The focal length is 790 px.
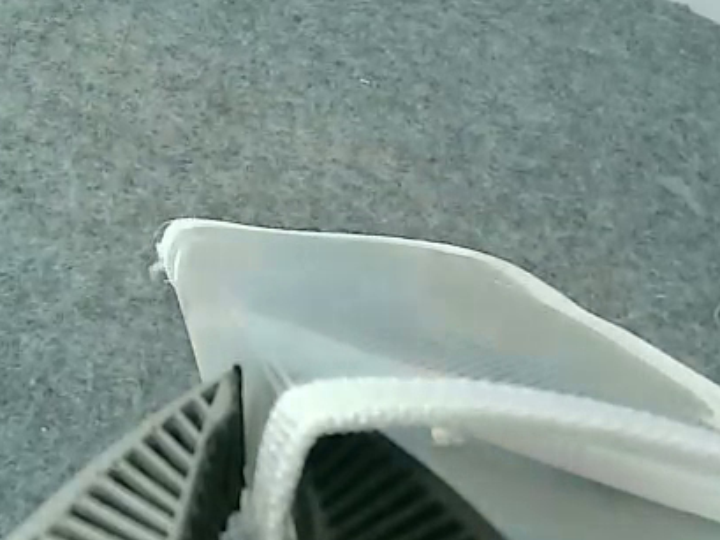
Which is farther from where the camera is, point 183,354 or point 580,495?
point 183,354

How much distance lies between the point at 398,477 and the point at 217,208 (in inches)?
8.43

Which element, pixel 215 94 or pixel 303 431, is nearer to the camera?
pixel 303 431

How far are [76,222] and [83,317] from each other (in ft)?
0.131

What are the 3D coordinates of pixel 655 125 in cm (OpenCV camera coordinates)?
(13.1, -6.4, 36.2)

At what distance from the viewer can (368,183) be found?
32.2cm

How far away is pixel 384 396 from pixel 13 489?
0.181 meters

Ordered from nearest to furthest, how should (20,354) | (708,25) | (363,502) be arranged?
(363,502) → (20,354) → (708,25)

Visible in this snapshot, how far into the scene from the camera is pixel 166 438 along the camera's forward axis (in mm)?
117

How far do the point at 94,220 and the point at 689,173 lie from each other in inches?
9.78

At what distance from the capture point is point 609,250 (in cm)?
32.4

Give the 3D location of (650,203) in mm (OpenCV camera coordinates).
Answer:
(121, -28, 339)

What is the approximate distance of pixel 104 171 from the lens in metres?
0.307

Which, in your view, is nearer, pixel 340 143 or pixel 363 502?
pixel 363 502

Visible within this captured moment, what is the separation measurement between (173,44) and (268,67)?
0.136 feet

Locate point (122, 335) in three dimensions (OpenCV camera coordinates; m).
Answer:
(-0.084, 0.023, 0.276)

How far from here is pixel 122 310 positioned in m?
0.280

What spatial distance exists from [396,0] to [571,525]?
291mm

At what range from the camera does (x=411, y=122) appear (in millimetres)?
341

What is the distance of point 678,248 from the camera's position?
33.0cm

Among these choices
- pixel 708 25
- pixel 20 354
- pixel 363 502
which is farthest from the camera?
pixel 708 25

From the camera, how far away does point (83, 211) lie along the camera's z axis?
0.297 m

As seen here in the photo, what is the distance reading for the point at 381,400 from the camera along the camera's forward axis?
0.113 metres
